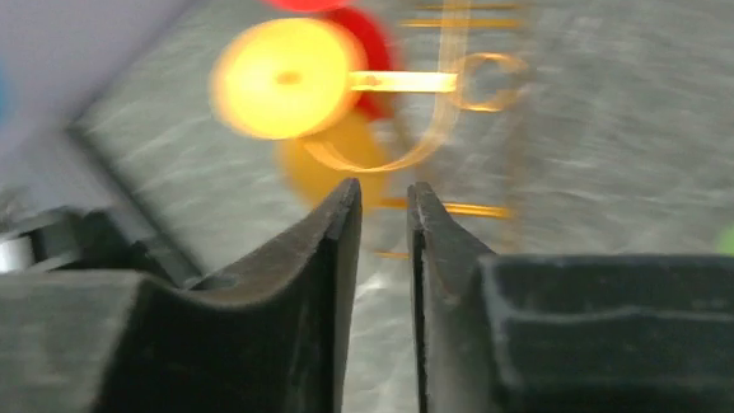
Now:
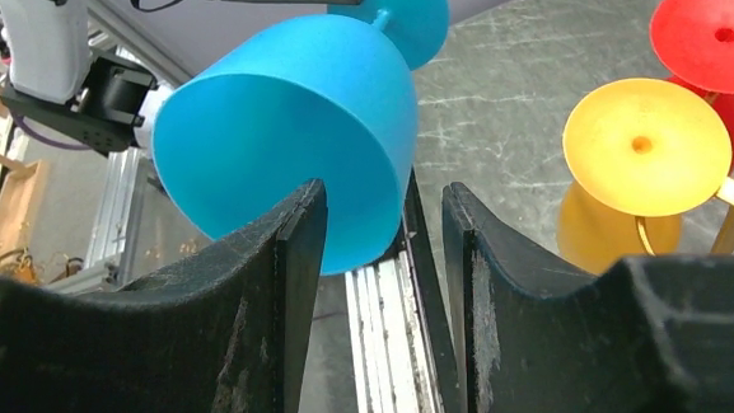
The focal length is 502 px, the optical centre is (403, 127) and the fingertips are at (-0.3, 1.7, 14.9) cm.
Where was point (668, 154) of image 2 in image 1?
[309, 75]
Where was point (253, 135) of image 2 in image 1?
out of view
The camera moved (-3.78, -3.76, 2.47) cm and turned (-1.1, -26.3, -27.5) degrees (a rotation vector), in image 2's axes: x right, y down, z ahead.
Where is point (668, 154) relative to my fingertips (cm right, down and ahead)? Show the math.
In image 1: (309, 75)
Lens distortion: small
Corrected for the turn = (309, 75) rotated by (1.1, 26.3, 27.5) degrees = (574, 81)
Parallax in x = 574 − 668 = -94 px
Pixels from centre = 574 − 403 = 171 px
Depth = (focal length × move right − pixels from centre × move ahead) ÷ parallax = (502 × (-3.78) − 171 × 2.47) ÷ (-94) = (-1897.56 − 422.37) ÷ (-94) = -2319.93 ÷ (-94) = 24.7 cm
Right of the camera = (x − centre x) × depth ÷ focal length = (668 − 403) × 24.7 ÷ 502 = 13.0 cm
Down from the camera = (y − centre y) × depth ÷ focal length = (154 − 127) × 24.7 ÷ 502 = 1.3 cm
From the fingertips = (right, down, depth) − fingertips = (13.0, 1.3, 24.7) − (-0.3, 1.7, 14.9) = (13.3, -0.4, 9.8) cm
Is that point where the fingertips would close? no
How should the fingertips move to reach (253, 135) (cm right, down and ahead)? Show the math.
In image 1: out of view, so can't triangulate
Depth by eye ≈ 19.9 cm
Right of the camera = (x − centre x) × depth ÷ focal length = (253 − 403) × 19.9 ÷ 502 = -5.9 cm
Down from the camera = (y − centre y) × depth ÷ focal length = (135 − 127) × 19.9 ÷ 502 = 0.3 cm
From the fingertips = (right, down, depth) − fingertips = (-5.9, 0.3, 19.9) − (-0.3, 1.7, 14.9) = (-5.6, -1.4, 5.0) cm
Is that point where the fingertips would close? no
